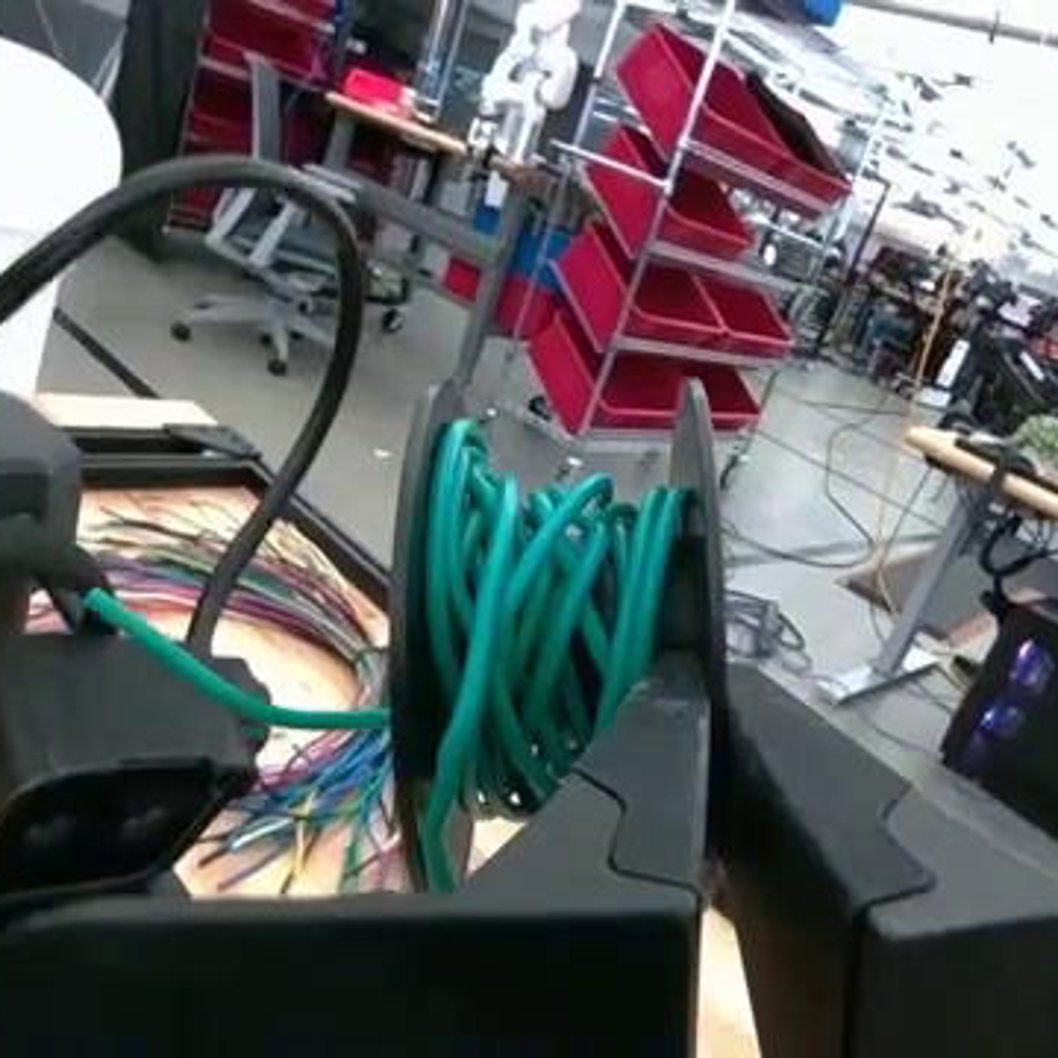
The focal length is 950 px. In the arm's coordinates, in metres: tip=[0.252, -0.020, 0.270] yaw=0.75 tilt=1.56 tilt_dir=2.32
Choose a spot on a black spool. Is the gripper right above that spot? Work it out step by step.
Black spool: pixel (692, 589)
Spot straight below the gripper: (713, 696)
Offset right in the picture ~ -0.006 m
Offset up in the picture ~ 0.004 m
Picture right, in the arm's axes = (cos(yaw), sin(yaw)) = (cos(0.75), sin(0.75)) = (0.732, 0.682)
Picture up, in the arm's axes = (-sin(yaw), cos(yaw)) = (-0.682, 0.732)
Move = offset right * picture right + offset up * picture up = -0.006 * (0.732, 0.682) + 0.004 * (-0.682, 0.732) = (-0.007, -0.001) m
New position = tip + move = (0.252, -0.020) + (-0.007, -0.001) = (0.245, -0.021) m
Length of the move = sqrt((-0.007)**2 + (-0.001)**2) = 0.007 m
Lined up (within 0.02 m)? 0.007 < 0.02, so yes
